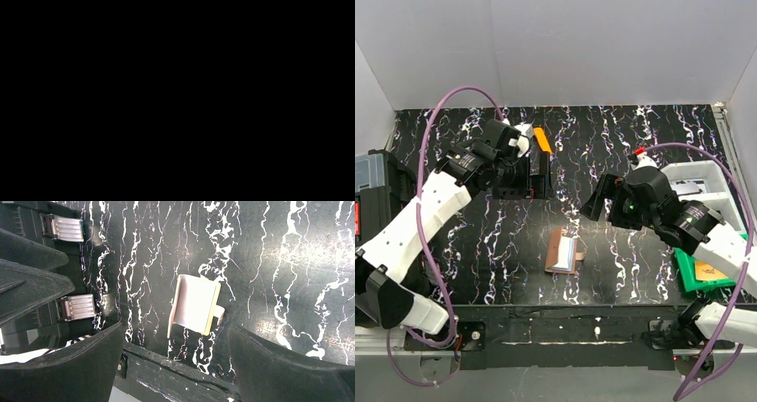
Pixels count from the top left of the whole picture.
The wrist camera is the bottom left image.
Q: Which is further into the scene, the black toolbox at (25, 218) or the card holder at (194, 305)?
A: black toolbox
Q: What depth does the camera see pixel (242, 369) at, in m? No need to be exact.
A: 0.11
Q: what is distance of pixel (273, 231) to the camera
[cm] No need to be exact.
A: 27
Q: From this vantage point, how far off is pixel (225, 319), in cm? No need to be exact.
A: 33
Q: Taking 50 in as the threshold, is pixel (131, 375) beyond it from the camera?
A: No.
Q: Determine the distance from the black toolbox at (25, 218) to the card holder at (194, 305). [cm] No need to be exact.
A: 46
